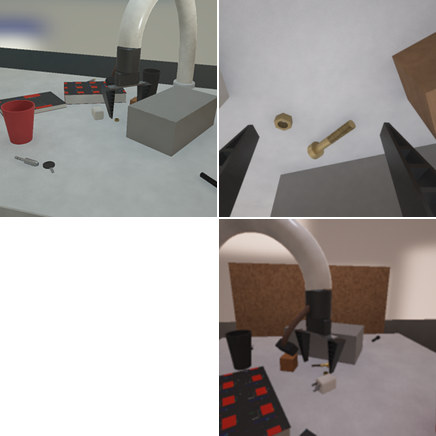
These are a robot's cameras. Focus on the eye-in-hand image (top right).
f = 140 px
Check whether the distance from the camera to the bolt at (340, 132) is below 0.2 m.
Answer: Yep.
Is it the nut at (282, 124) or pixel (349, 62) that's farther from the camera? Reply in plain English.
Answer: That would be the nut at (282, 124).
For pixel (372, 62) and pixel (316, 139), whose distance to the camera is larger? Reply in plain English.
Answer: Pixel (316, 139) is the more distant one.
Range to pixel (396, 38)? Reply in plain English.
Answer: Its depth is about 0.080 m.
Looking at this photo, what's the depth of pixel (389, 19)? Reply in plain English.
Answer: About 0.074 m from the camera.
Tell me the distance between the bolt at (340, 132) and the nut at (282, 124). Reply in plain English.
Answer: The distance is about 0.050 m.
Does pixel (325, 57) sit beyond the 0.06 m mark from the camera?
Answer: Yep.
At what distance from the camera does pixel (311, 55) appear? Reply in plain English.
Answer: 0.086 m or so.
